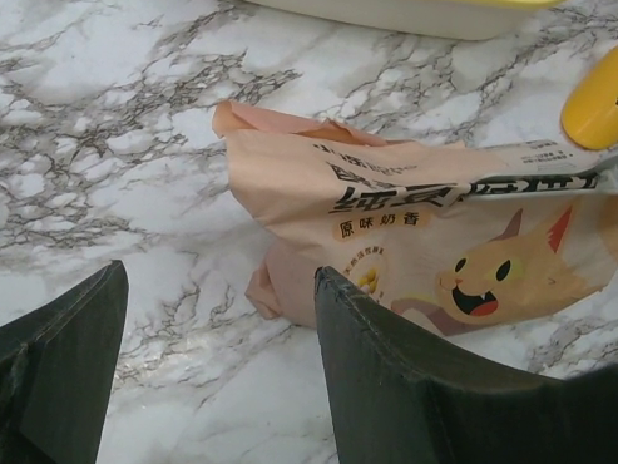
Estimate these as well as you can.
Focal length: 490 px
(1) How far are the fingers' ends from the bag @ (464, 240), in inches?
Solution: It's 6.8 inches.
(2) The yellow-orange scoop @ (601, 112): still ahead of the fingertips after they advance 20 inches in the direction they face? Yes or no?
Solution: No
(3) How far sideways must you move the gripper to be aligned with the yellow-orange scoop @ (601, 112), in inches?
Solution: Roughly 12.4 inches to the right.
